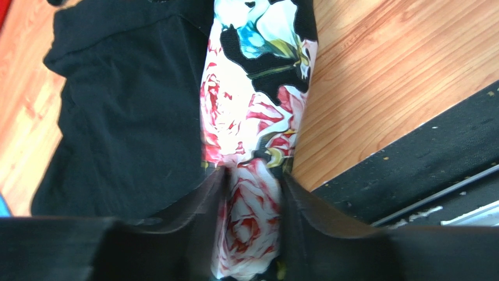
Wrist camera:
Looking at the image, does the large black t-shirt @ (127,53) sit to the right of the end effector? Write 1 for yes and 0 for no.
0
What advance is still needed to bring the fingertips level with the large black t-shirt @ (127,53)? (Unit: inches)
Around 5.0 inches.
